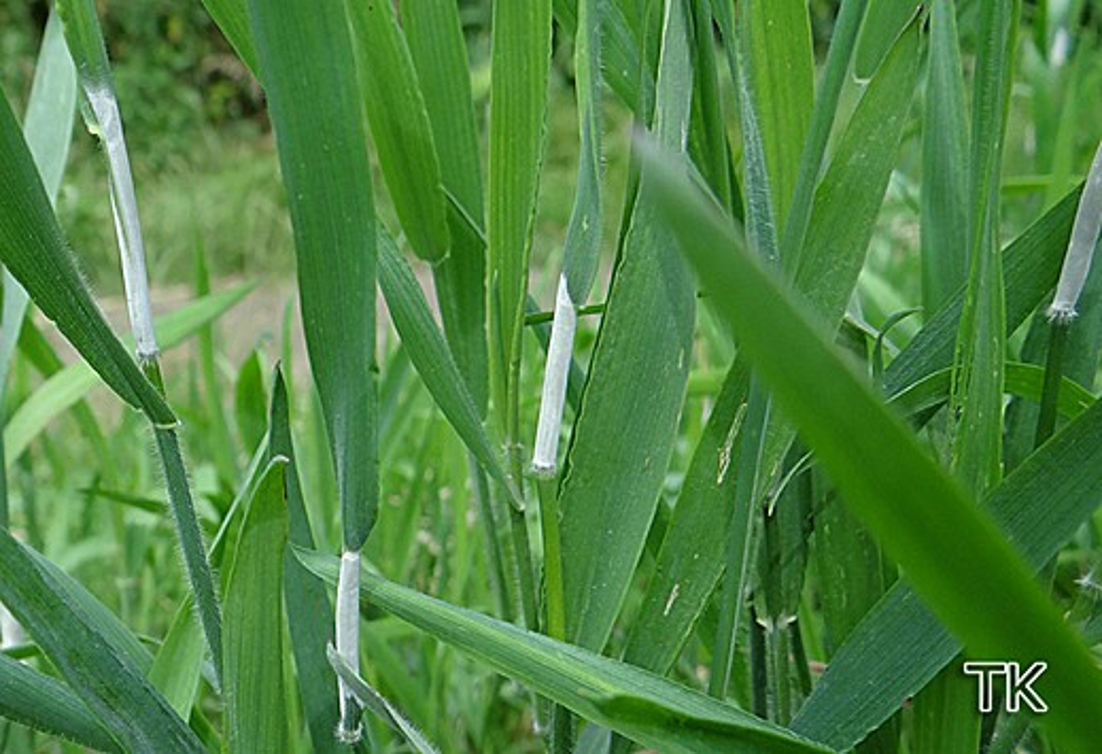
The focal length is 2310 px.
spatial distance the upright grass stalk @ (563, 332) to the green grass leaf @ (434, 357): 2.7 cm
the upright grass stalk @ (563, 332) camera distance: 37.6 cm
